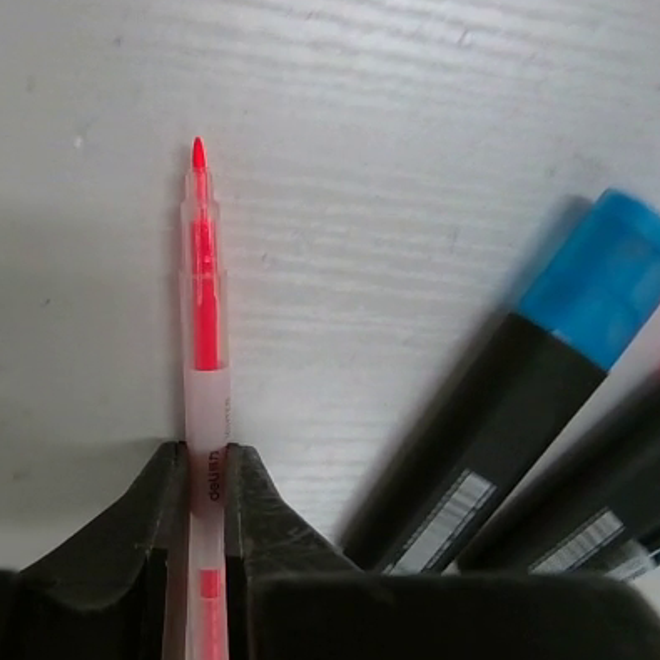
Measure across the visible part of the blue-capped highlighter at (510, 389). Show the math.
Real size ≈ 2.5 cm
Edge pixels: (475, 361), (561, 430)
Apparent size = √((561 - 475)² + (430 - 361)²) = 110 px
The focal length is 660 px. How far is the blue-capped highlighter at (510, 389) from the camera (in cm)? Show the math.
Depth = focal length · real size / apparent size = 660 · 2.5 / 110 = 15.0 cm
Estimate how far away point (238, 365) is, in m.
0.146
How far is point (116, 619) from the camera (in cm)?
5.1
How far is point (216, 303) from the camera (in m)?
0.137
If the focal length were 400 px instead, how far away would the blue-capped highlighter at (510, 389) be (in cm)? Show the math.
Depth = focal length · real size / apparent size = 400 · 2.5 / 110 = 9.1 cm
